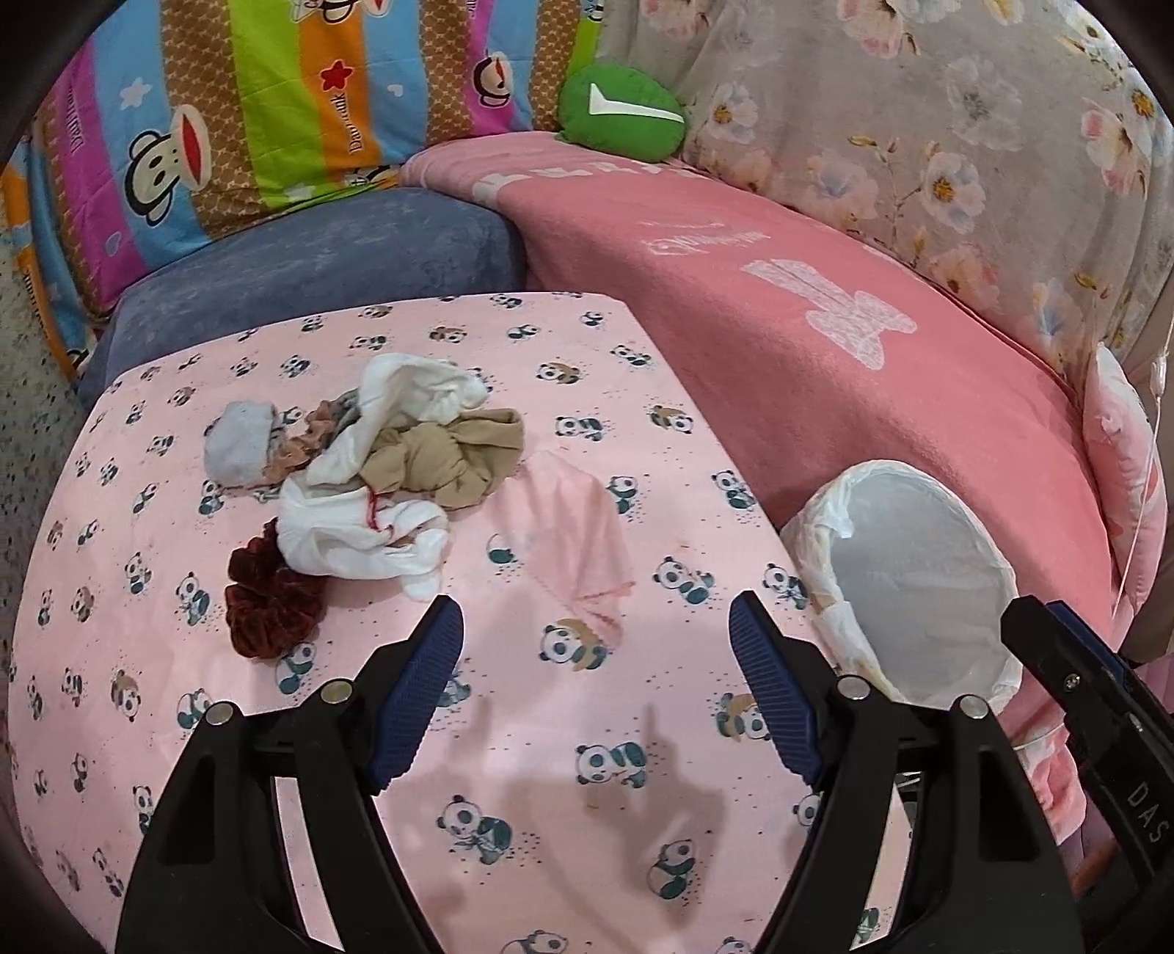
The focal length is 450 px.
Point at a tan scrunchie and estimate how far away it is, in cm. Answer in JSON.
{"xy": [458, 461], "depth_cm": 25.1}
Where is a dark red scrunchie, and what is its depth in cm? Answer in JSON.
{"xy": [275, 604], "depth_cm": 18.5}
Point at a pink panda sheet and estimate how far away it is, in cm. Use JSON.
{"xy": [703, 766], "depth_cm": 18.9}
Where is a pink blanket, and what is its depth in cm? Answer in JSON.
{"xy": [817, 356], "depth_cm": 40.7}
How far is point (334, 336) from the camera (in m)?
0.364
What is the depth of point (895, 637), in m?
0.401
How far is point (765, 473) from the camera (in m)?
0.494
